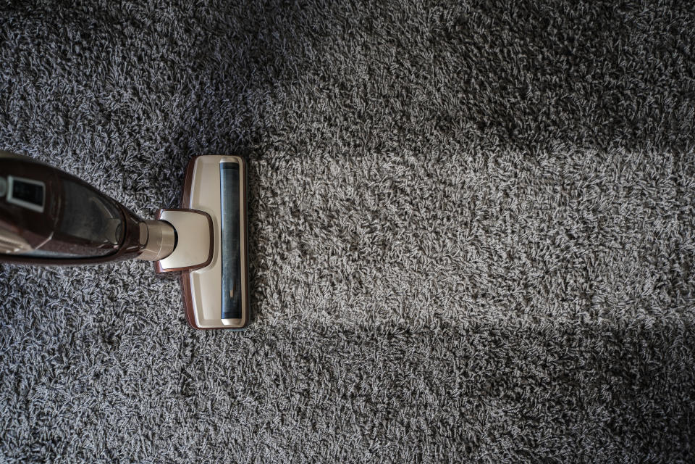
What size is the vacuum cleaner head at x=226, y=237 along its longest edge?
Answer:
The estimate for the length of the vacuum cleaner head at x=226, y=237 is 24.5 centimeters.
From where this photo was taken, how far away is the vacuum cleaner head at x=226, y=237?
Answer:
From the viewpoint of this photo, the vacuum cleaner head at x=226, y=237 is 79.5 centimeters away.
